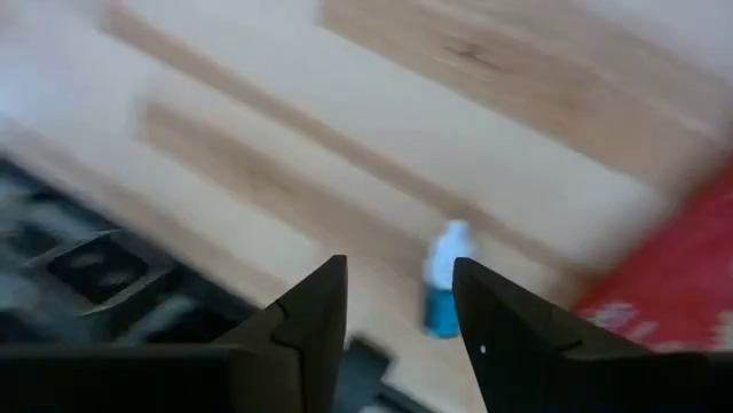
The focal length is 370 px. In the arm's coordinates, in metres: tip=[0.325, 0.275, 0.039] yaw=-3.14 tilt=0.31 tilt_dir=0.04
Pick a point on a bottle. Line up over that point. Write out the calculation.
Bottle: at (451, 247)
Going straight down, the gripper lands at: (430, 211)
Error right in the image ≈ 0.010 m
Error up in the image ≈ -0.013 m
Image right, in the arm's axes = (cos(yaw), sin(yaw)) = (cos(-3.14), sin(-3.14)) = (-1.000, -0.002)
Image up, in the arm's axes = (-sin(yaw), cos(yaw)) = (0.002, -1.000)
Move = error right · image right + error up · image up = 0.010 · (-1.000, -0.002) + (-0.013) · (0.002, -1.000) = (-0.010, 0.013) m
New position = tip + move = (0.325, 0.275) + (-0.010, 0.013) = (0.315, 0.288) m
Length of the move = √((-0.010)² + 0.013²) = 0.016 m
Lined up before moving (within 0.02 m)? 0.016 < 0.02, so yes
